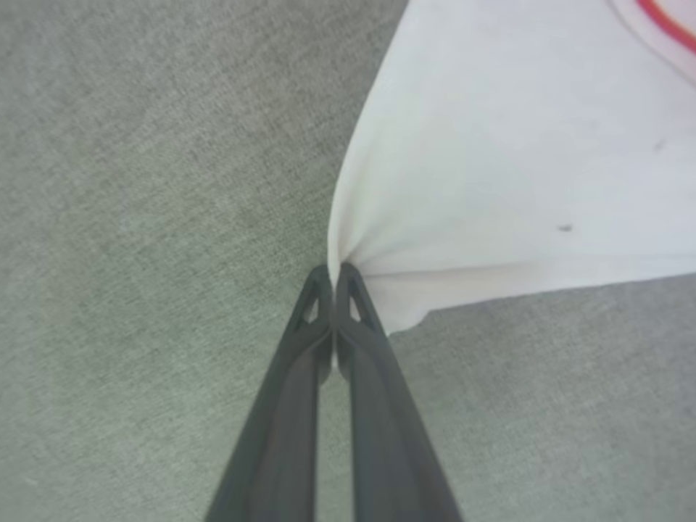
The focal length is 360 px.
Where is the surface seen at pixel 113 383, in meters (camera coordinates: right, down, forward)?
(-0.080, 0.042, 0.119)

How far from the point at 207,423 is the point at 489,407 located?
94mm

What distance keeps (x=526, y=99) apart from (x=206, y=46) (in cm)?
8.4

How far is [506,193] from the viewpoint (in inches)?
3.74

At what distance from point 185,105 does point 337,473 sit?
126mm

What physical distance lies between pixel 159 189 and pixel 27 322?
7.0 cm

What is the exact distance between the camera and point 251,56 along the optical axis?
0.296 feet

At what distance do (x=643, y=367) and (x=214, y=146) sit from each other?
0.14m

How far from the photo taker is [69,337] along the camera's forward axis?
0.380 ft

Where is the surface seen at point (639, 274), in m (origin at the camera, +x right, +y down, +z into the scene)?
(0.084, 0.004, 0.099)

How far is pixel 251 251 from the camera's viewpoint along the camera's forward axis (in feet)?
0.34

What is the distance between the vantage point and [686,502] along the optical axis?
0.424 feet

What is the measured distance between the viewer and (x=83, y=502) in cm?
13.9

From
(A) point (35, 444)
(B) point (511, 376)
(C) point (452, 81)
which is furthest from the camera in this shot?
(A) point (35, 444)

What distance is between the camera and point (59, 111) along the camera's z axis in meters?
0.10

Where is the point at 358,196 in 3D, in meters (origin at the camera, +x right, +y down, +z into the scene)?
(0.003, -0.018, 0.097)

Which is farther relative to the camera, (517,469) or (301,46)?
(517,469)

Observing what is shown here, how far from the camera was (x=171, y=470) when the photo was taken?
0.13 m

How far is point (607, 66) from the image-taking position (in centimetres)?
8.5

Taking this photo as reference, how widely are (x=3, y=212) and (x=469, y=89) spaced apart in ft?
0.47

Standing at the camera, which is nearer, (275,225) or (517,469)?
(275,225)

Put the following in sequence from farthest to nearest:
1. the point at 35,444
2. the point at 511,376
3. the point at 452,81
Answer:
the point at 35,444
the point at 511,376
the point at 452,81

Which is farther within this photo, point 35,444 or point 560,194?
point 35,444
